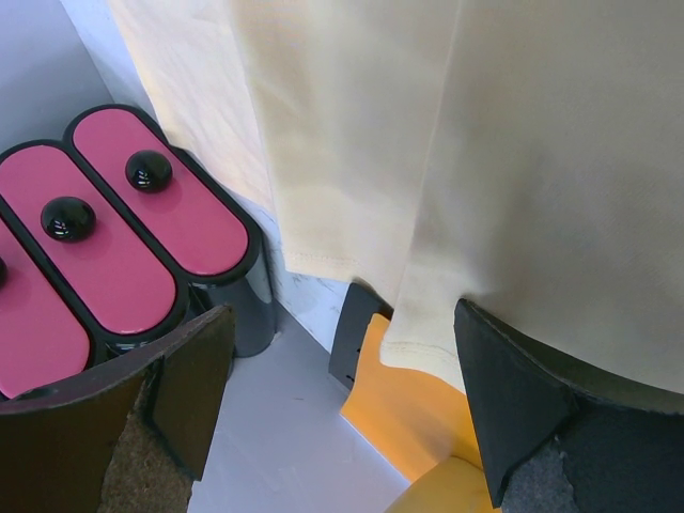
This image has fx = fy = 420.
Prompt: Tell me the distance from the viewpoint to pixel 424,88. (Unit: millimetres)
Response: 108 mm from the camera.

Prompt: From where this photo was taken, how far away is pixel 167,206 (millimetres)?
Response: Around 294 mm.

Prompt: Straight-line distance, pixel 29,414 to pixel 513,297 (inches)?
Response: 4.8 in

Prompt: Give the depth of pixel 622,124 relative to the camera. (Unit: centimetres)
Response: Close to 7.8 cm.

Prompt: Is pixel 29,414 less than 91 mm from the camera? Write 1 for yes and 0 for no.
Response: 1

